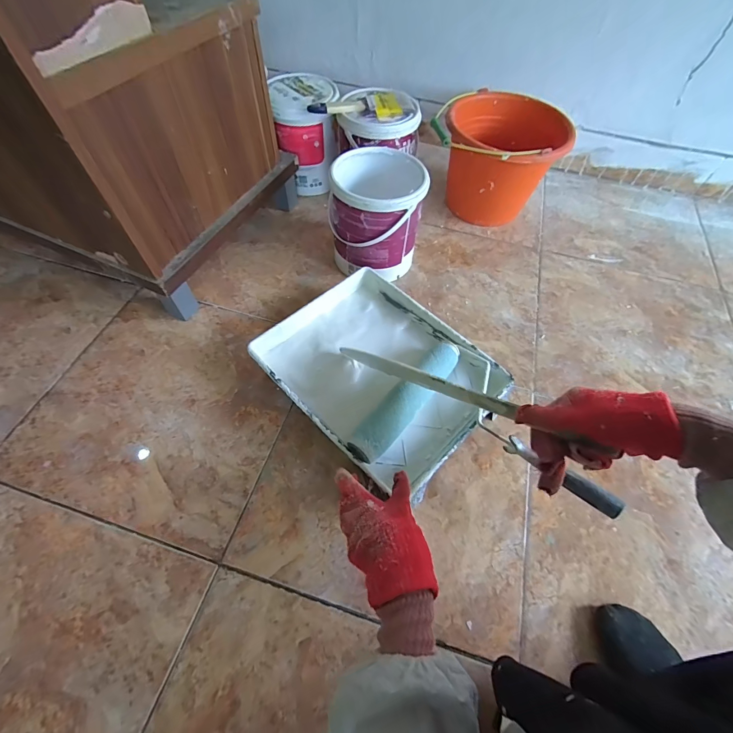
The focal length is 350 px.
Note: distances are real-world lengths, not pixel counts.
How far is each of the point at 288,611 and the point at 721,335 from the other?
0.956m

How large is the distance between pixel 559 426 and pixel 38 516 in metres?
0.691

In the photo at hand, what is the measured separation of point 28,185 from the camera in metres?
0.512

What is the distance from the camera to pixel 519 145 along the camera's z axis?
84.3 centimetres

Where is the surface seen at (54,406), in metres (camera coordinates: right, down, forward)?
(-0.519, 0.067, 0.578)

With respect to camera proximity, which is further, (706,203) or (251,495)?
(706,203)

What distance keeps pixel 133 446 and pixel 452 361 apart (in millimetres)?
528

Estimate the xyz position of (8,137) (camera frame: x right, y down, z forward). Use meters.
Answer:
(-0.457, -0.292, 0.444)

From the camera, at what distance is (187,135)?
1.774 ft

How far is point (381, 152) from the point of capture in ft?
2.243

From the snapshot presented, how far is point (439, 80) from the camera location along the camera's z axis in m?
0.950

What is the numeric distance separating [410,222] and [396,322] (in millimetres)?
191

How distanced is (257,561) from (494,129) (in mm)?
1036

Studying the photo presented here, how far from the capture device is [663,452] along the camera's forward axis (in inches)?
12.61

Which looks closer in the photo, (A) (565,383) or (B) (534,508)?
(B) (534,508)

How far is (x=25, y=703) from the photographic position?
391 millimetres

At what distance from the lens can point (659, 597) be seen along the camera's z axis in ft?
1.553

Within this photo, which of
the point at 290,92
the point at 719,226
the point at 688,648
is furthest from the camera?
the point at 719,226

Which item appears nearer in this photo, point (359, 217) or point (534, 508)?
point (534, 508)

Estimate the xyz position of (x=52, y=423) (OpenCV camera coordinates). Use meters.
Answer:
(-0.507, 0.093, 0.562)

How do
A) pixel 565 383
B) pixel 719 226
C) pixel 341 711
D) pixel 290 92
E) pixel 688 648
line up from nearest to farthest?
pixel 341 711, pixel 688 648, pixel 565 383, pixel 290 92, pixel 719 226

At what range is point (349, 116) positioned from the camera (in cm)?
73.3

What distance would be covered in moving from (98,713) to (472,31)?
1416mm
